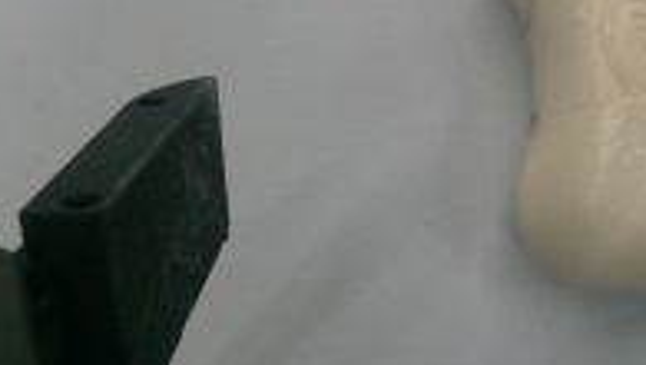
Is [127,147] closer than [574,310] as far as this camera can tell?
Yes

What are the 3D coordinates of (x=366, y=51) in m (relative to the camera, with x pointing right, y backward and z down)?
(0.011, -0.173, -0.032)

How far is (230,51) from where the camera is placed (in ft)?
0.575

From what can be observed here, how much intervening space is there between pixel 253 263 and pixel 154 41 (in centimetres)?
5.9

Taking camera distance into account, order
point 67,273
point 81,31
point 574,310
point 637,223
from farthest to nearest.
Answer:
point 81,31, point 574,310, point 637,223, point 67,273

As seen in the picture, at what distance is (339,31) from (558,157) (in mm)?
63

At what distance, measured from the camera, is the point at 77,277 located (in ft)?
0.254

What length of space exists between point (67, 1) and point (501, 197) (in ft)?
0.376

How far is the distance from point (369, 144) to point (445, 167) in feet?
0.061

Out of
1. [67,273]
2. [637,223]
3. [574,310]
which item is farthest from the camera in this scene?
[574,310]

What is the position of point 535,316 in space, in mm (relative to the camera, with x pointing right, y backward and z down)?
(48, -159, 30)

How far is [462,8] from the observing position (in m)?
0.173

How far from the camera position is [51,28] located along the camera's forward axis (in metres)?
0.180

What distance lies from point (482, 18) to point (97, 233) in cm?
12.3

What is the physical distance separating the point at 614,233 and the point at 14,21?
0.479 ft

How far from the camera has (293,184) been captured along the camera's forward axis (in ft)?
0.554

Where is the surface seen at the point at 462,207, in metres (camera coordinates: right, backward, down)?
(0.033, -0.165, 0.006)

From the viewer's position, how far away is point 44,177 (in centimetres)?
17.3

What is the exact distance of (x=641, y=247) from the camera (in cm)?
13.4

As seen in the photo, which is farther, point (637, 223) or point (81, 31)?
point (81, 31)

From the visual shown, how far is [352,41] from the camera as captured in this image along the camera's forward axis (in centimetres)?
17.4

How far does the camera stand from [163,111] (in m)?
0.097
